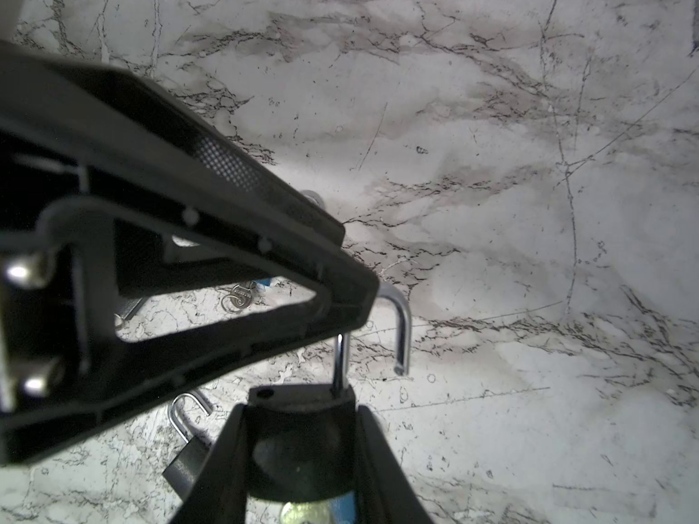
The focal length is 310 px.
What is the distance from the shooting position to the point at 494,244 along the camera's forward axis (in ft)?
0.760

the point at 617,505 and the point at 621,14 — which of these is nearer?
the point at 617,505

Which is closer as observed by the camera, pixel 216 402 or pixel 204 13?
pixel 216 402

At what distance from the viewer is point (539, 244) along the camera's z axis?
23.2 cm

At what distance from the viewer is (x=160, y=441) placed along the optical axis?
0.217 meters

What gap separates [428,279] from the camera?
22.9cm

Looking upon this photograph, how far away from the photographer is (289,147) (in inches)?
9.23

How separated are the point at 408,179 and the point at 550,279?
0.377ft

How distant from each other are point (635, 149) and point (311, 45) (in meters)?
0.244

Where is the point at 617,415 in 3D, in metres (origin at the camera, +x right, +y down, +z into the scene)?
(0.168, 0.091, 0.226)

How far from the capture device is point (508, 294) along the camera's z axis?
9.04 inches

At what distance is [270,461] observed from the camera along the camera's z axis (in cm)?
8.2

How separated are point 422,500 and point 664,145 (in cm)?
27.9

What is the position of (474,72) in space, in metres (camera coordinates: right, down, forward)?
(0.092, -0.134, 0.240)

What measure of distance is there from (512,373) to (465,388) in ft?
0.105

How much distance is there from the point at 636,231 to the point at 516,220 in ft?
0.245

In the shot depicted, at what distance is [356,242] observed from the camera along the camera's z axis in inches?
9.07

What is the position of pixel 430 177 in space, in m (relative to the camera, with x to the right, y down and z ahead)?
(0.058, -0.059, 0.234)

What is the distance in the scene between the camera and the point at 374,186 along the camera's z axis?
23.3 centimetres

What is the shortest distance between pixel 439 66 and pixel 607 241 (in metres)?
0.164
